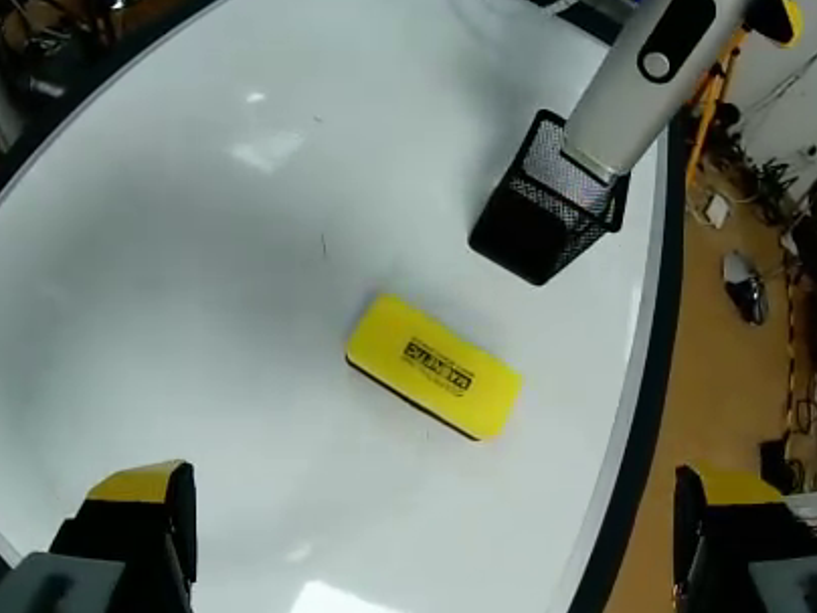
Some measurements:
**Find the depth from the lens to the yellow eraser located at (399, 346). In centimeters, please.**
25.8 cm

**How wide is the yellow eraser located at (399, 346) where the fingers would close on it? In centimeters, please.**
5.1 cm

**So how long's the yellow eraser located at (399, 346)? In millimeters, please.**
108 mm

